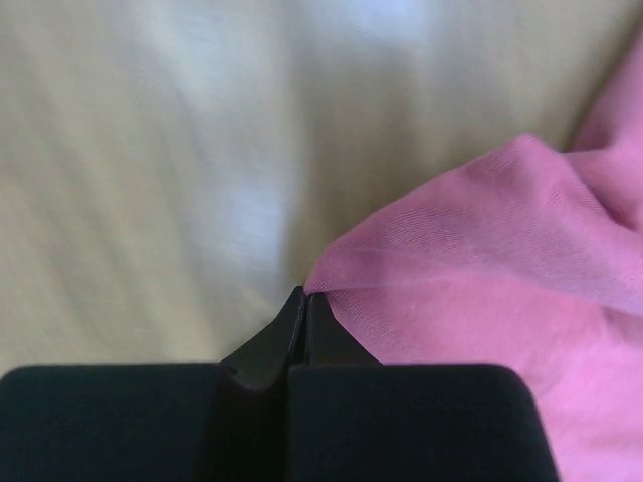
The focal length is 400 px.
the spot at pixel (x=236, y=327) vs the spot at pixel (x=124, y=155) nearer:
the spot at pixel (x=124, y=155)
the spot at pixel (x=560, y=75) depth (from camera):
11.9 cm
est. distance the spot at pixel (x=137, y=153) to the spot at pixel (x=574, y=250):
15.0 cm
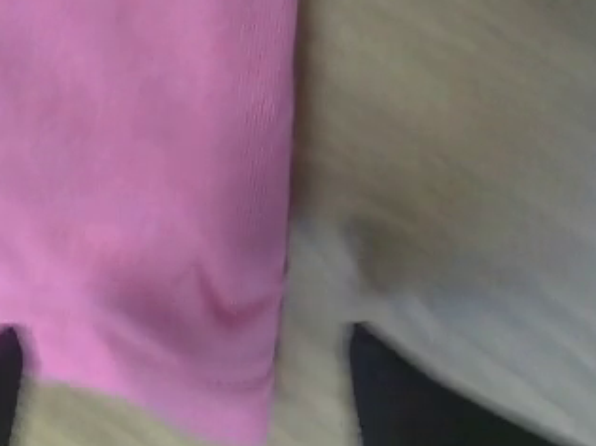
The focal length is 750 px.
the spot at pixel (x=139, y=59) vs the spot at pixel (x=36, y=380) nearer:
the spot at pixel (x=139, y=59)
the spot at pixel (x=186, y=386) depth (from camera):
18.1 cm
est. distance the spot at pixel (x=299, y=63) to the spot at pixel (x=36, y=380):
12.4 cm
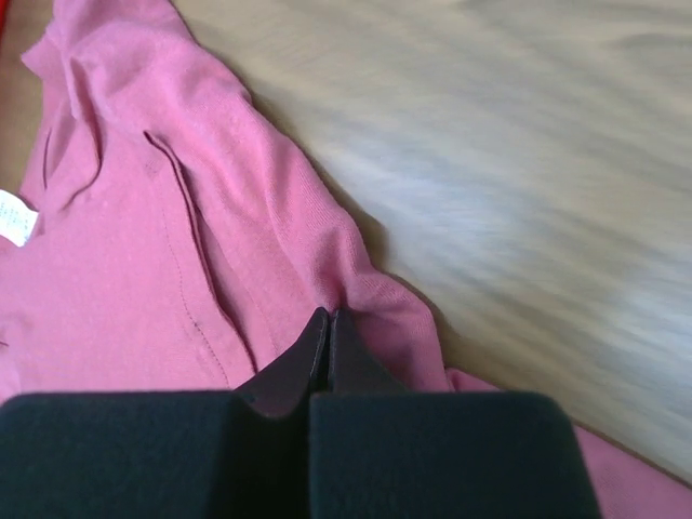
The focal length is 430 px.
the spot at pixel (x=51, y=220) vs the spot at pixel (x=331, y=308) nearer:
the spot at pixel (x=331, y=308)
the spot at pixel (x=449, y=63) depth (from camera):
12.8 cm
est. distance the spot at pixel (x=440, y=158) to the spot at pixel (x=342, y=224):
3.7 cm
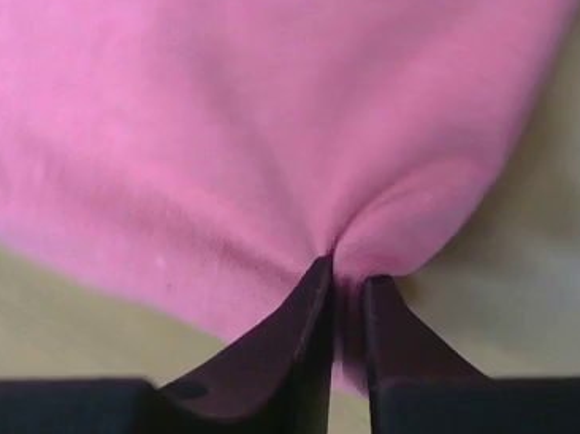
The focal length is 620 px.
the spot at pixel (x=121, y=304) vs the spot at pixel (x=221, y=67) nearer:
the spot at pixel (x=221, y=67)
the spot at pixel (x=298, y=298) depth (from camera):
11.9 cm
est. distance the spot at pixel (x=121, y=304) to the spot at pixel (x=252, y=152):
8.3 cm
